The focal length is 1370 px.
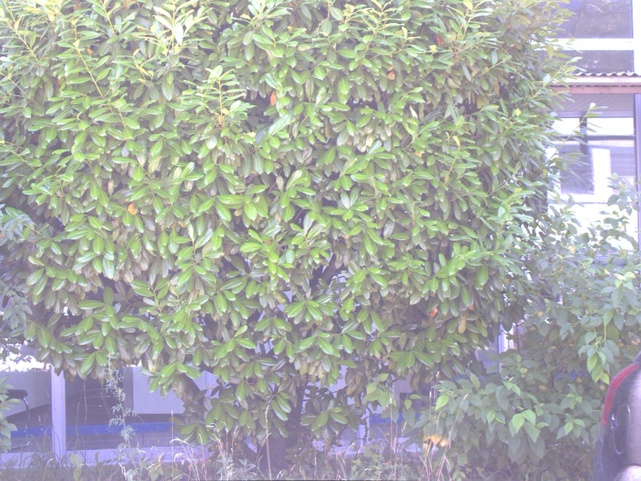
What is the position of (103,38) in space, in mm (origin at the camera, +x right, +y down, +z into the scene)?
(-1028, -953, 6496)

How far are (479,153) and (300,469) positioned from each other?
7.33 ft

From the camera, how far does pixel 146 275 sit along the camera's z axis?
6773 mm

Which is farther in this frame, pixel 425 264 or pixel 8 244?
pixel 425 264

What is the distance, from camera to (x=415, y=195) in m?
6.75

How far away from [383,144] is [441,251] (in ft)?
2.34

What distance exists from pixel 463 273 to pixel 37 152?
2233 millimetres

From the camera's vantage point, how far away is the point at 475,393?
7230 mm

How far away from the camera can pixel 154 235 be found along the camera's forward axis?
667 cm

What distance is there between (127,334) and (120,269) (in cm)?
42

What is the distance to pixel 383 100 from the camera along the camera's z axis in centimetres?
684

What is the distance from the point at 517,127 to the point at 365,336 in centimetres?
135

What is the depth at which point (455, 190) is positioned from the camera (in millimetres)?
6987

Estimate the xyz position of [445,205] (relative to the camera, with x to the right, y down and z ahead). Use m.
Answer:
(0.63, -0.18, 6.98)

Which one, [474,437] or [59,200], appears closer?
[59,200]

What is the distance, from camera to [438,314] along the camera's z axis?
7541 millimetres

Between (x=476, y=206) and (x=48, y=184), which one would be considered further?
(x=476, y=206)

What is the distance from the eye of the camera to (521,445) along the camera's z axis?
694 cm

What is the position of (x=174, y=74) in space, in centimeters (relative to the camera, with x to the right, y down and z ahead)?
(-71, -80, 665)

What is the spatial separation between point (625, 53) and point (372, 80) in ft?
17.1

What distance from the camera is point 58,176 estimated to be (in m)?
6.73
